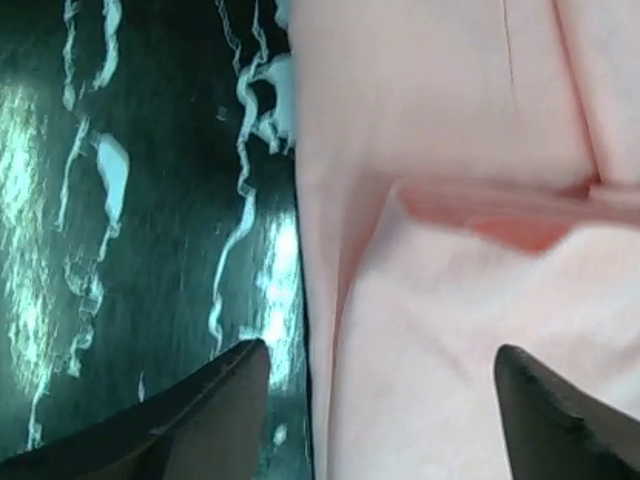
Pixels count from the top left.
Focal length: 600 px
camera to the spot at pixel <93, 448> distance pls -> 3.2 in
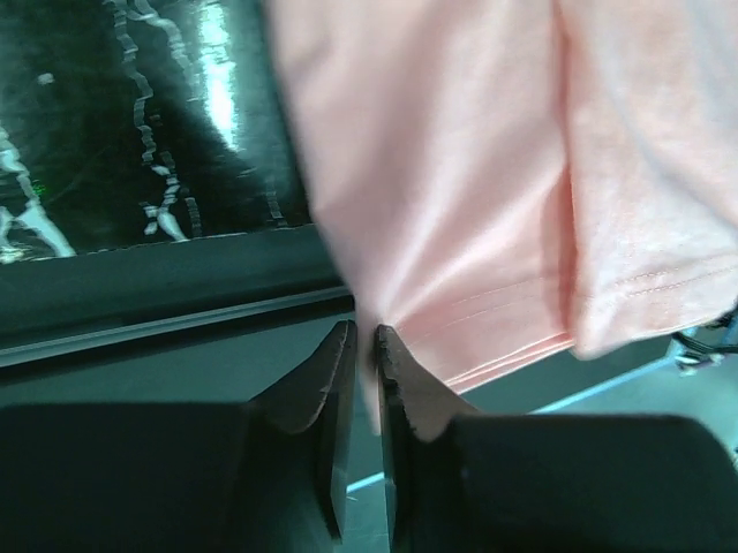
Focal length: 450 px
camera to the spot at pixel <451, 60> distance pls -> 6.3 in
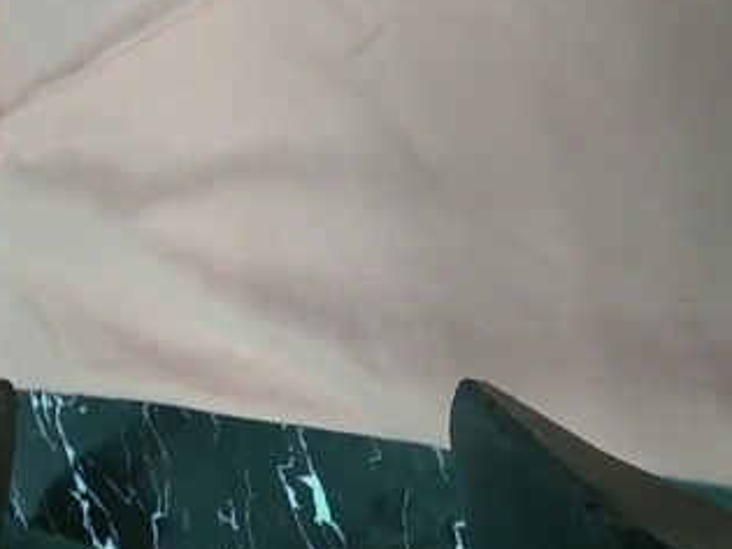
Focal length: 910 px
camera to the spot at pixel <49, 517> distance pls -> 16.4 in
